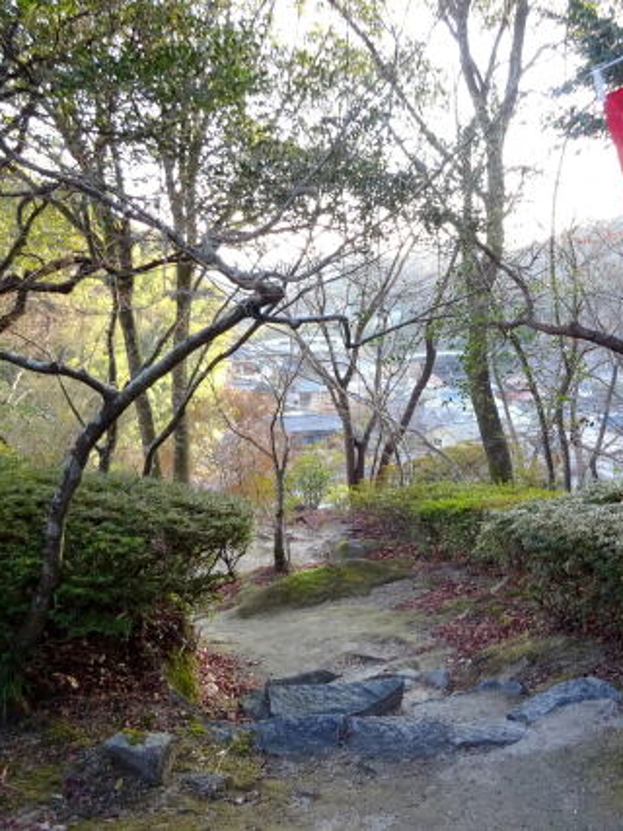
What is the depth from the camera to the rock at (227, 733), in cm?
422.9
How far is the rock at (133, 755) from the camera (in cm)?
355.1
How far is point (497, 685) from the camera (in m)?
5.287
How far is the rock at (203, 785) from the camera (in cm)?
357.6
